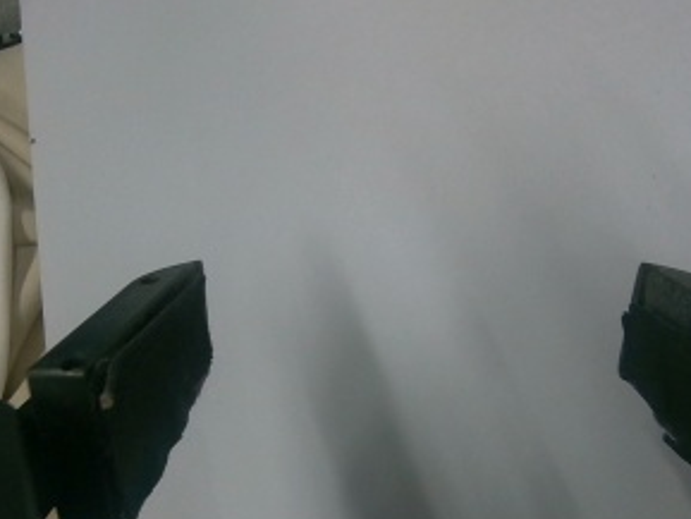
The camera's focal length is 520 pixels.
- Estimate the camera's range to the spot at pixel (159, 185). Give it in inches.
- Approximately 7.3 inches.
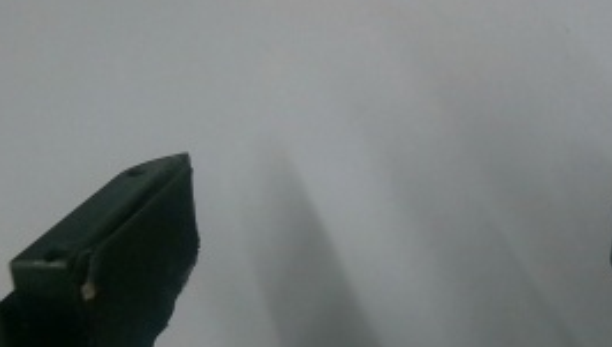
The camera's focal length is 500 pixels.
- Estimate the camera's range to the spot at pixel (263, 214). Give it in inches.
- Approximately 5.8 inches.
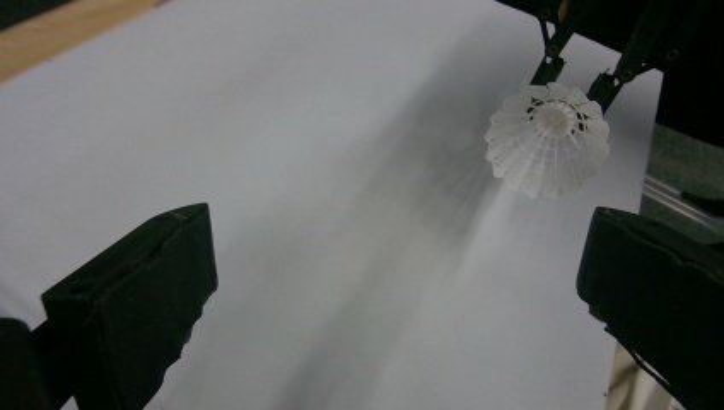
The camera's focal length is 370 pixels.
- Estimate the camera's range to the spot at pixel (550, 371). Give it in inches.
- Approximately 9.1 inches.
